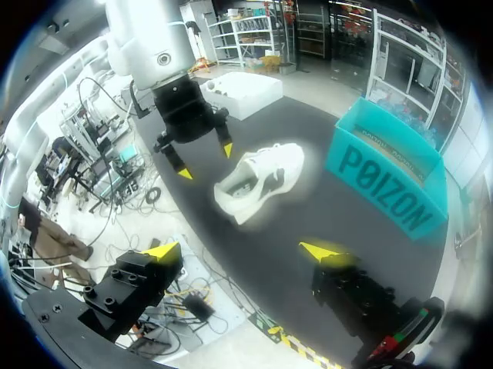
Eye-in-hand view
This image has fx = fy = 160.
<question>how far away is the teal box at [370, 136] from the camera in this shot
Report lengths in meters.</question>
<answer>0.464 m.</answer>
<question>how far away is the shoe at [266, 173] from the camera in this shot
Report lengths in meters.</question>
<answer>0.357 m.</answer>
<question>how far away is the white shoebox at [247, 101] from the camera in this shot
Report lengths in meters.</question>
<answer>0.603 m.</answer>
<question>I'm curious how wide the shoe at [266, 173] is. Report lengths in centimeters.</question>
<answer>11.9 cm.</answer>
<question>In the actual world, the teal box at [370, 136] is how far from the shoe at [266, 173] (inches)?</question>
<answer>19.5 in.</answer>
